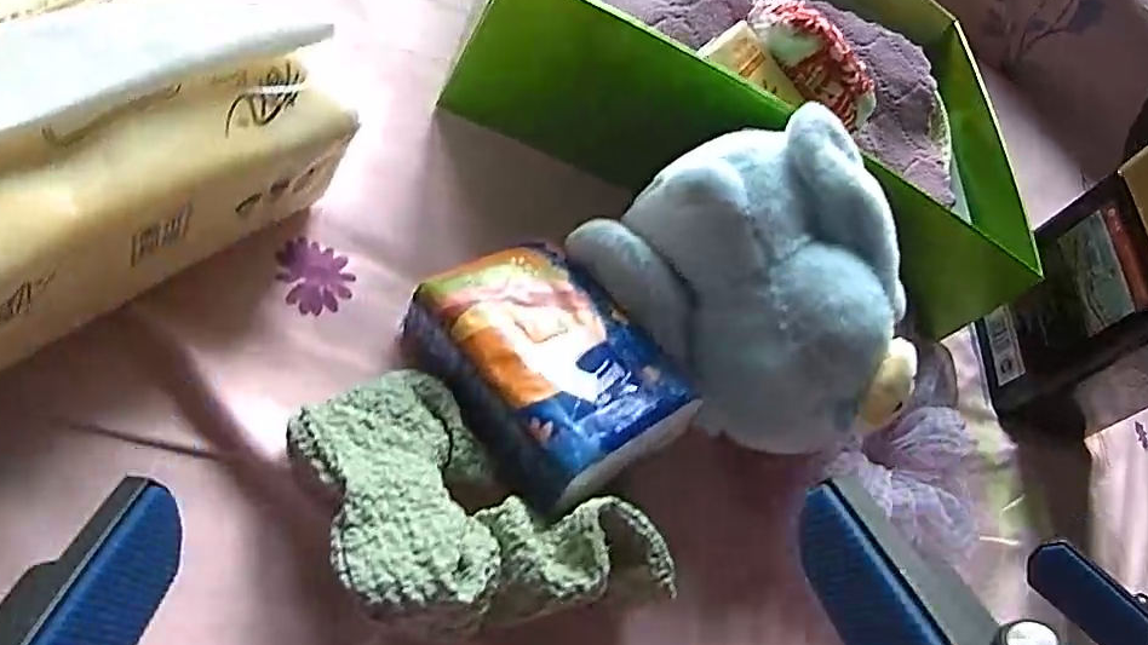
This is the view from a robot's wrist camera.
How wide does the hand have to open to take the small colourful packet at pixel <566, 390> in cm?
7.2
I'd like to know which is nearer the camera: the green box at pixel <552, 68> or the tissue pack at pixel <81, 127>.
tissue pack
